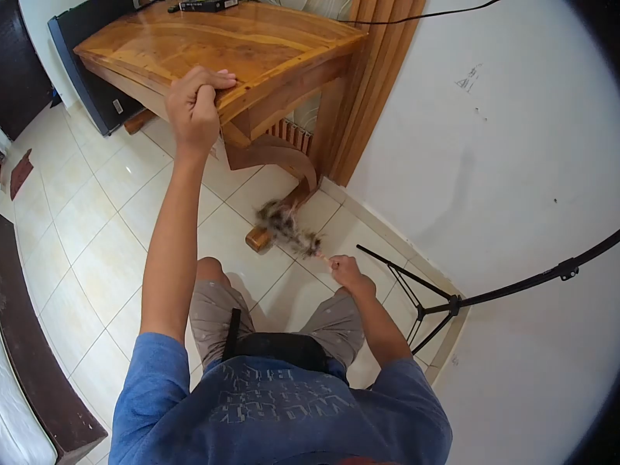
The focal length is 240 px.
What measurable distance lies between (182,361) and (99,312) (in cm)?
89.6

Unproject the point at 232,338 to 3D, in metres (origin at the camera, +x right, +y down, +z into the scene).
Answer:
(-0.186, 0.265, 0.525)

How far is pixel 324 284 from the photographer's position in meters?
0.941

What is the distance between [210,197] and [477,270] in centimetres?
118.7

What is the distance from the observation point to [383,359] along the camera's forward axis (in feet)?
1.475

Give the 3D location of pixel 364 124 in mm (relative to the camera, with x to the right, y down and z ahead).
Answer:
(178, -333, 678)

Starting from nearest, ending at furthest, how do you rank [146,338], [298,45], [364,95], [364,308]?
[146,338], [298,45], [364,308], [364,95]

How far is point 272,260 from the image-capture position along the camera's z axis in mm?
924

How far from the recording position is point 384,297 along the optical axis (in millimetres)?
970

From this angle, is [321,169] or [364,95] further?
[321,169]

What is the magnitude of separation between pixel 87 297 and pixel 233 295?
78.2cm

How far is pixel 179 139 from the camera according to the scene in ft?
0.795

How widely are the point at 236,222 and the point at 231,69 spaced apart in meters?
0.738

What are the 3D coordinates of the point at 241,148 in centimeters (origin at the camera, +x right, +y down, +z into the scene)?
(-11.0, -14.0, 36.5)

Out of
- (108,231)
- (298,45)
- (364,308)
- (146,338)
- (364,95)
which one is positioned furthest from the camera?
(108,231)

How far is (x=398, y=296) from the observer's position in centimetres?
96.6

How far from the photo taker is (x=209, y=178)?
0.992m

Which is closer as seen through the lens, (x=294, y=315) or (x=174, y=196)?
(x=174, y=196)

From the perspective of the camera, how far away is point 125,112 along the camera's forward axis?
102.4 centimetres

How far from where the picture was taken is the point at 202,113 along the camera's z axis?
21.9 cm

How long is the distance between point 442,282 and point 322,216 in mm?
641

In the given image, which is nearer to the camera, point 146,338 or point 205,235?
point 146,338

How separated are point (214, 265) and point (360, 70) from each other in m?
0.709
